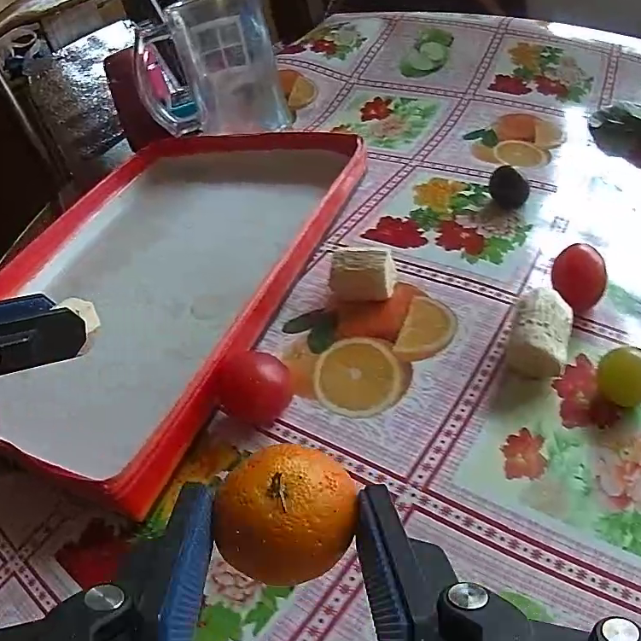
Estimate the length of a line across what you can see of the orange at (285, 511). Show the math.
Actual size: about 3.4 cm
Edge pixels: (281, 587), (289, 444)
Apparent size = sqrt((289 - 281)^2 + (587 - 444)^2) = 143 px
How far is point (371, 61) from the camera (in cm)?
48.1
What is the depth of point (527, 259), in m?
0.269
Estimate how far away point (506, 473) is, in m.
0.187
